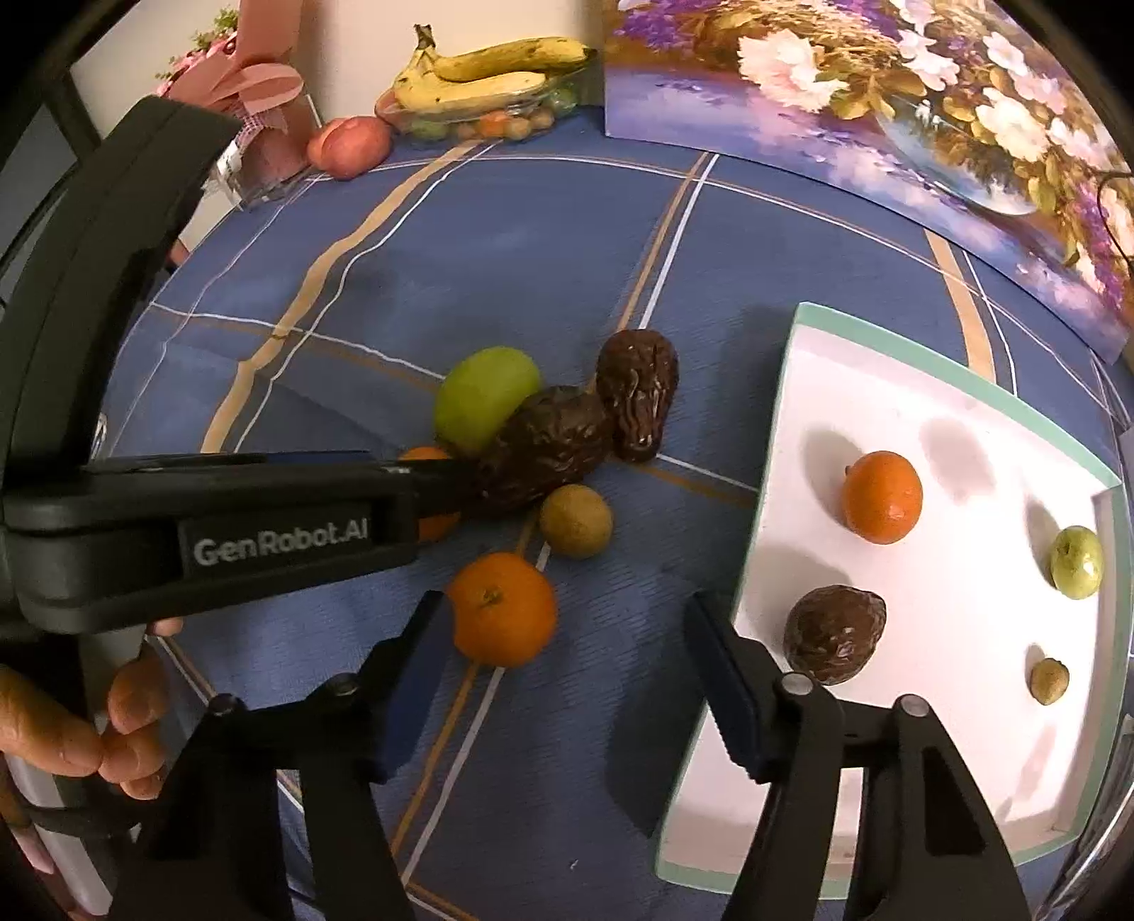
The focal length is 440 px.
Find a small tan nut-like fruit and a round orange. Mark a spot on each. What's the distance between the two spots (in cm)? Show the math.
Small tan nut-like fruit: at (576, 523), depth ≈ 14.8 cm
Round orange: at (502, 599), depth ≈ 13.3 cm
Gap in the image plane ≈ 3.3 cm
Depth gap = 14.8 − 13.3 = 1.5 cm
Distance = √(gap in the image plane² + depth gap²) = √(3.3² + 1.5²) = 3.6 cm
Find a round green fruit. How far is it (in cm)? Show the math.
Pixel: (482, 391)
Edge pixels: (440, 439), (521, 351)
Apparent size = √((521 − 440)² + (439 − 351)²) = 120 px
Actual size ≈ 4.8 cm
Depth = focal length × actual size ÷ apparent size = 440 × 4.8 ÷ 120 = 17.6 cm
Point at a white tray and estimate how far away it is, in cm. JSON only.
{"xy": [840, 372], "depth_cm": 17.7}
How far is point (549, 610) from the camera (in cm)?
13.9
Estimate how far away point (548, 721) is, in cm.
14.2
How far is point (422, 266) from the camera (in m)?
0.241
